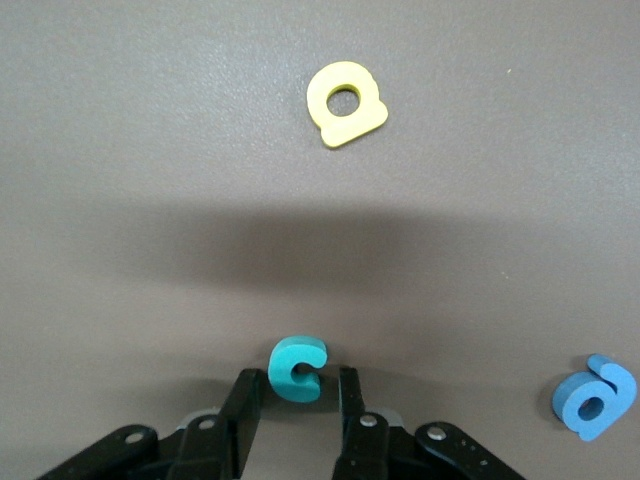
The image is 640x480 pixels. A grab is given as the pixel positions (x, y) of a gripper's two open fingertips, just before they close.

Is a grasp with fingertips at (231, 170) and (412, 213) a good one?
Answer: No

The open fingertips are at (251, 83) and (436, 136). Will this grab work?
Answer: Yes

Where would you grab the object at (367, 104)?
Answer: [[283, 133], [403, 74]]

